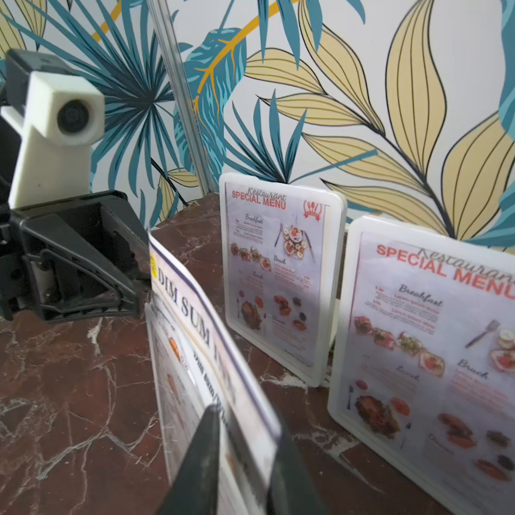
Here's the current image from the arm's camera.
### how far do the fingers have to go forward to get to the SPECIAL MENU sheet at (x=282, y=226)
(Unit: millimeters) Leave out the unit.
234

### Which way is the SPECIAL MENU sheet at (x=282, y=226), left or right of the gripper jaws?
right

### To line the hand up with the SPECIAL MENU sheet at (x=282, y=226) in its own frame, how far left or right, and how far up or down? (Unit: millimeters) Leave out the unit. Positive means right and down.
[44, 29]

